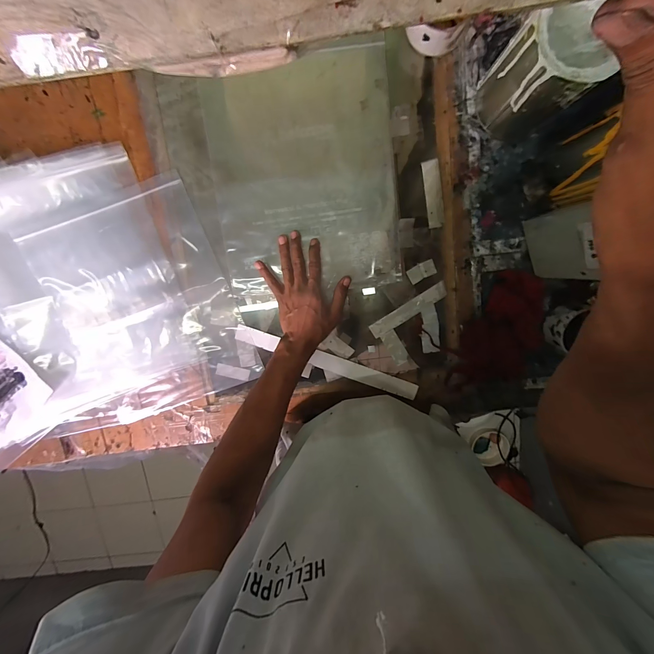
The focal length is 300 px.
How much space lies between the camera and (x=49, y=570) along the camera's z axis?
1.363 m

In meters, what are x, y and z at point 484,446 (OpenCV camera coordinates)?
(0.715, 0.540, 1.345)

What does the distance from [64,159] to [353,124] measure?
443mm

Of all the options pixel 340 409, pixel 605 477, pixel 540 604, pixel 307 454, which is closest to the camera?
pixel 540 604

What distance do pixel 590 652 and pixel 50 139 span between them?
2.586 ft

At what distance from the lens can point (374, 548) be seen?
0.220 metres

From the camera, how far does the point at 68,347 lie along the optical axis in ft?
1.624

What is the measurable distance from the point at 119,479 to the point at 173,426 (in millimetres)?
1260

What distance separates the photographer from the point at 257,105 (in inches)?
17.16

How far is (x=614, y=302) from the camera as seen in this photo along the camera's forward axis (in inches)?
6.28

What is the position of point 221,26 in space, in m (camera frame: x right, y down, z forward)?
(-0.033, -0.095, 0.094)

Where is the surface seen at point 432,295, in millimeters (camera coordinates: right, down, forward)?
(176, -53, 495)

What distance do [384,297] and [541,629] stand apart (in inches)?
15.75

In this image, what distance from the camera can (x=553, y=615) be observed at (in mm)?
180

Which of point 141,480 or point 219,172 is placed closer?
point 219,172

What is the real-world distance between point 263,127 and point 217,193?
120 millimetres

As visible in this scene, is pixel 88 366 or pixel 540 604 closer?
pixel 540 604

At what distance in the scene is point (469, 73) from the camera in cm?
43.0

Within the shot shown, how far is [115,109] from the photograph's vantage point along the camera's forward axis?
1.479ft

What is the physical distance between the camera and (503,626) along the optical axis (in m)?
0.165

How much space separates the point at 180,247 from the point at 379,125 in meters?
0.365

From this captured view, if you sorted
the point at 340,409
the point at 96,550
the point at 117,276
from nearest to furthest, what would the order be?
the point at 340,409, the point at 117,276, the point at 96,550

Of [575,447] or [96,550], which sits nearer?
[575,447]
